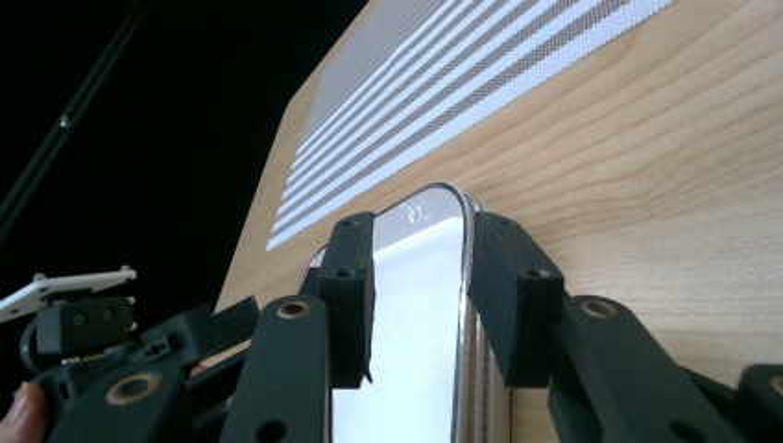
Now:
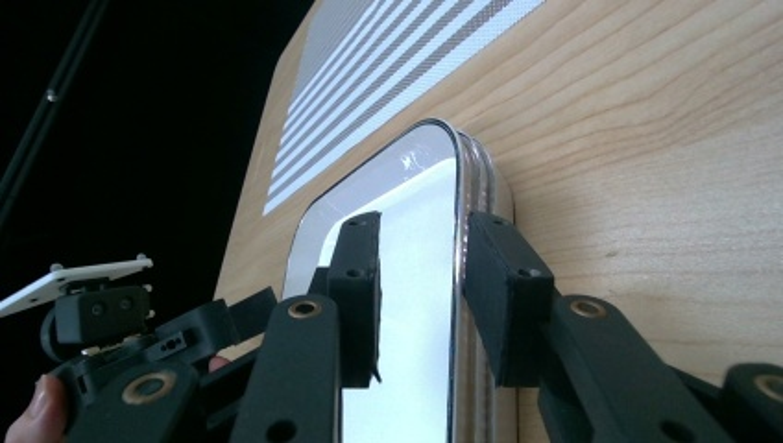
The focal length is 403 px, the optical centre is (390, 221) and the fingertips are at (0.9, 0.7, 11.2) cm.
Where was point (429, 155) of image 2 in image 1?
[435, 213]
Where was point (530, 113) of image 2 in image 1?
[528, 179]
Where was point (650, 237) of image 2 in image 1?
[632, 298]
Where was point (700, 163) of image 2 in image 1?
[674, 236]
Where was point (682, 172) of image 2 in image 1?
[659, 243]
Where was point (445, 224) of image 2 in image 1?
[450, 275]
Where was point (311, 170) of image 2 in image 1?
[318, 211]
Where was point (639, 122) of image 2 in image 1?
[623, 197]
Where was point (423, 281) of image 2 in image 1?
[429, 326]
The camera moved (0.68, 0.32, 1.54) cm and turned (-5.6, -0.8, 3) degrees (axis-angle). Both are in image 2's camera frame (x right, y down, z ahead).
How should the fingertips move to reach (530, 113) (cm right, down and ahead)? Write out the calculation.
Match in image 1: (528, 179)
Lens distortion: small
Without the rotation = (528, 179) rotated by (5.6, 0.8, -3) degrees = (533, 131)
Parallax in y = 131 - 113 = 18 px
Pixels from centre = 131 - 221 = -90 px
Depth = (focal length * move down - pixels from centre * move ahead) / parallax = (403 * 0.32 - (-90) * 1.54) / 18 = (128.96 - (-138.6)) / 18 = 267.56 / 18 = 14.9 cm
Right of the camera = (x - centre x) * depth / focal length = (530 - 390) * 14.9 / 403 = 5.2 cm
Down from the camera = (y - centre y) * depth / focal length = (113 - 221) * 14.9 / 403 = -4.0 cm
Offset = (right, down, depth) - fingertips = (5.2, -4.0, 14.9) - (0.9, 0.7, 11.2) = (4.3, -4.7, 3.7) cm
Would the fingertips close on that exact spot? no
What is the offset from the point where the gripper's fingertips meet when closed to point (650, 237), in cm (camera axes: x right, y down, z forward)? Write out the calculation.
Match in image 1: (632, 298)
Lens distortion: small
Without the rotation = (632, 298) rotated by (5.6, 0.8, -3) degrees = (639, 246)
Parallax in x = 639 - 650 = -11 px
Pixels from centre = 639 - 390 = 249 px
Depth = (focal length * move right - pixels from centre * move ahead) / parallax = (403 * 0.68 - 249 * 1.54) / (-11) = (274.04 - 383.46) / (-11) = -109.42 / (-11) = 9.9 cm
Right of the camera = (x - centre x) * depth / focal length = (650 - 390) * 9.9 / 403 = 6.4 cm
Down from the camera = (y - centre y) * depth / focal length = (237 - 221) * 9.9 / 403 = 0.4 cm
Offset = (right, down, depth) - fingertips = (6.4, 0.4, 9.9) - (0.9, 0.7, 11.2) = (5.5, -0.3, -1.3) cm
Would the fingertips close on that exact spot? no
